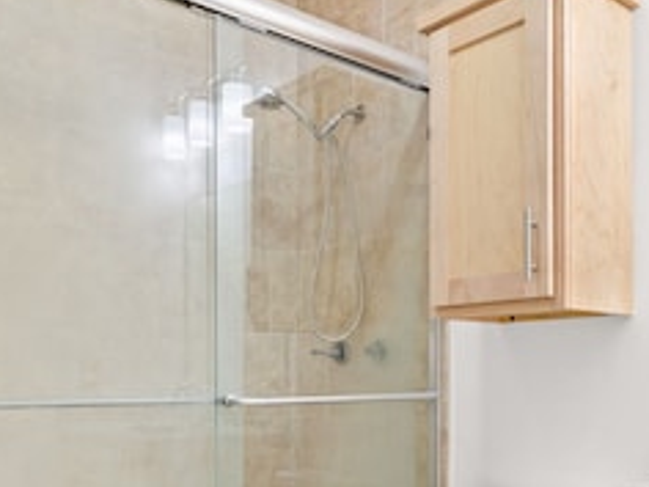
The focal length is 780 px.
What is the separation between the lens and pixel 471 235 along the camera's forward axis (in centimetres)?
180

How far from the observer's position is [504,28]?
178 cm

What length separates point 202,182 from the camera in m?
1.83

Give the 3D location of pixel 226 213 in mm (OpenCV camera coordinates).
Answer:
(-219, -57, 1858)

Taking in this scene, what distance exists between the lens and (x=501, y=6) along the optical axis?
1.79m

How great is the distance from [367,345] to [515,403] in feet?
1.41

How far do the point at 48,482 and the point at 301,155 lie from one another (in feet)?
3.25

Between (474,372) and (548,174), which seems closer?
(548,174)

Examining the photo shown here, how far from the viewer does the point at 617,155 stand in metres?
1.77

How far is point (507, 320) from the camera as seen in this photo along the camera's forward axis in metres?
1.91

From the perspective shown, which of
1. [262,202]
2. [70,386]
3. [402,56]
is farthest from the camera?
[402,56]

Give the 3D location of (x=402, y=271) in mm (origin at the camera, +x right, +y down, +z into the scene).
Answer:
(227, 88, 2210)

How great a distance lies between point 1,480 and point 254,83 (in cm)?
106

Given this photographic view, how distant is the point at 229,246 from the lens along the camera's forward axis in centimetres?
185

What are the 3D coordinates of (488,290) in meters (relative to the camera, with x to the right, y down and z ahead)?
(0.37, 0.11, 1.72)

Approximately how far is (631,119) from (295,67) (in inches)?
32.5

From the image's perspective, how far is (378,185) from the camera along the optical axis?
221 cm

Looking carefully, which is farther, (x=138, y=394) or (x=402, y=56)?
(x=402, y=56)

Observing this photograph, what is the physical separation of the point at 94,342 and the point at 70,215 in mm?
260

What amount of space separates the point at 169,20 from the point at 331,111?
0.48m

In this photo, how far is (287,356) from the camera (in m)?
1.93

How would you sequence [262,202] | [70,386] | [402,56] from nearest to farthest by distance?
[70,386]
[262,202]
[402,56]

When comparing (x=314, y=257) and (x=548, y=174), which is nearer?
(x=548, y=174)
